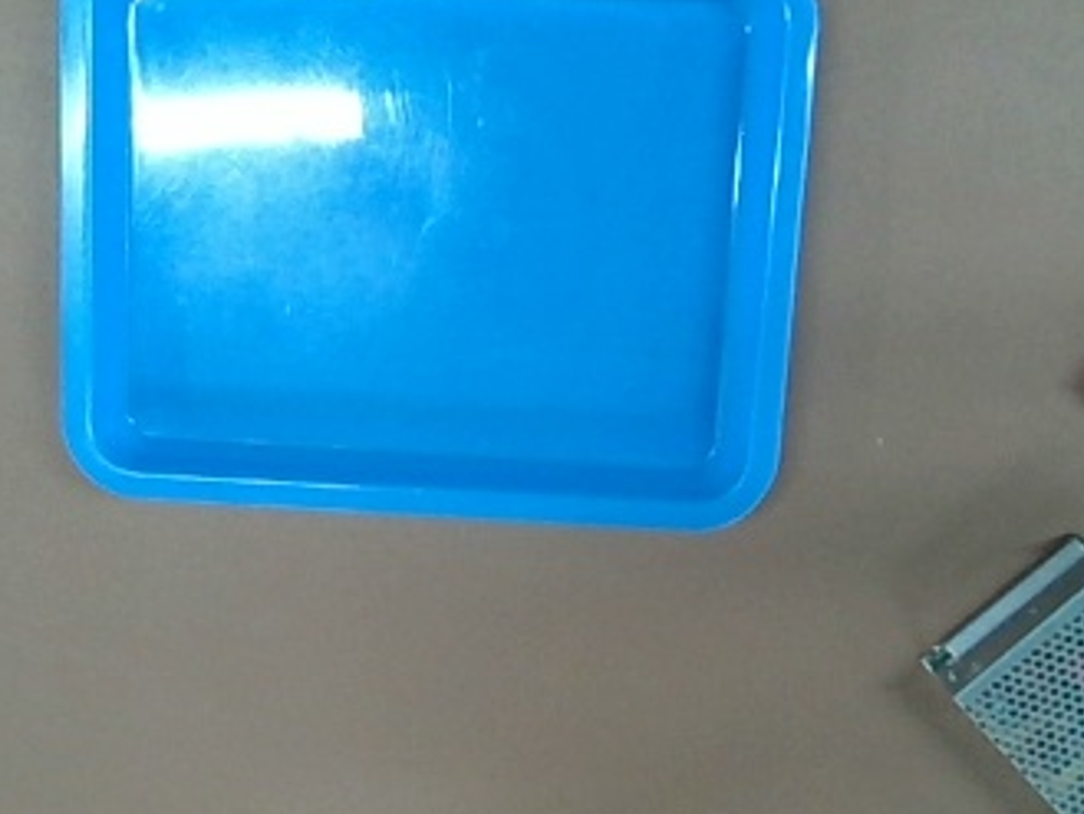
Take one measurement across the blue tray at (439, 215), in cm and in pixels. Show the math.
True span ≈ 33.8 cm
Edges: (60, 199), (803, 238)
Apparent span = sqrt((803 - 60)^2 + (238 - 199)^2) = 744 px
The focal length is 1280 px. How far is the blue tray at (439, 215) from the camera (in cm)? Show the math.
Distance from the camera = focal length * true span / apparent span = 1280 * 33.8 / 744 = 58.2 cm
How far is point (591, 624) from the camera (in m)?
0.64
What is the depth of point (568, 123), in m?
0.59
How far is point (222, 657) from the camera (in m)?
0.64
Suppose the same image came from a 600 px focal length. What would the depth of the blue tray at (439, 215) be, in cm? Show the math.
Distance from the camera = focal length * true span / apparent span = 600 * 33.8 / 744 = 27.3 cm
